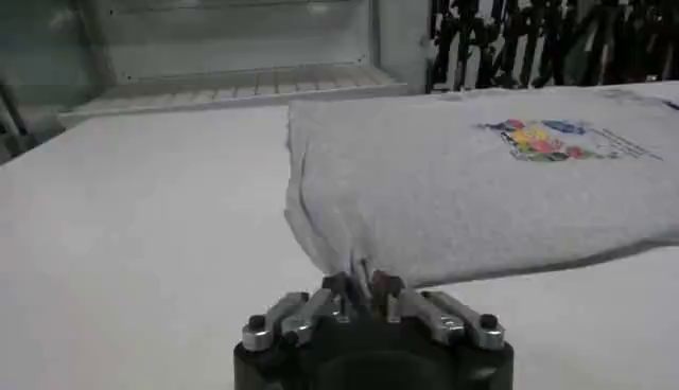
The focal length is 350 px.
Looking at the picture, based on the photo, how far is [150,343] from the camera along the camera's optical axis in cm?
20.1

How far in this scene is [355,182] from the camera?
1.135 feet

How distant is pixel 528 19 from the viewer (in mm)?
1126

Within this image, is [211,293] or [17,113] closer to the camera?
[211,293]

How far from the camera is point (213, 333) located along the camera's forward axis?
0.206 m

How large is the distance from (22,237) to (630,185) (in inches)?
21.41

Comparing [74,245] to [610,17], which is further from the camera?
[610,17]

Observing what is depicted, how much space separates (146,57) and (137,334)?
1.232m

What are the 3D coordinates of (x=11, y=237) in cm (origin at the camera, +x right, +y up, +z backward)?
(-28.2, -3.3, -29.8)

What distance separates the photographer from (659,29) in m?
1.190

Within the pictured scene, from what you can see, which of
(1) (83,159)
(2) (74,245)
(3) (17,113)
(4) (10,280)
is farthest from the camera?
(3) (17,113)

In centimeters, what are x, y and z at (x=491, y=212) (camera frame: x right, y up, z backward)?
(12.6, -1.1, -29.2)

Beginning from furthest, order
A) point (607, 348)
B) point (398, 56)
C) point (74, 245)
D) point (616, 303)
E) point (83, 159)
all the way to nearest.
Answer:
point (398, 56)
point (83, 159)
point (74, 245)
point (616, 303)
point (607, 348)

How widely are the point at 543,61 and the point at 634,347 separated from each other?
1424 millimetres

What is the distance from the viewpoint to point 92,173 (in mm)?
407

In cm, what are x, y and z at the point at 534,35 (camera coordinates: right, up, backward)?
(63.9, 54.2, -114.5)

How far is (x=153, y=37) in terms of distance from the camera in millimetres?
1146

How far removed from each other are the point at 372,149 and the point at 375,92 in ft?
2.029

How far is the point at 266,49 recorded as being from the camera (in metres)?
1.226

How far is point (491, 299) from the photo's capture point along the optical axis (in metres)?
0.218

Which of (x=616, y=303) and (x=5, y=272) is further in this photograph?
(x=5, y=272)

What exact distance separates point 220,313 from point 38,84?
3.203 feet

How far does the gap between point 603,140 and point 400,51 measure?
74.1cm
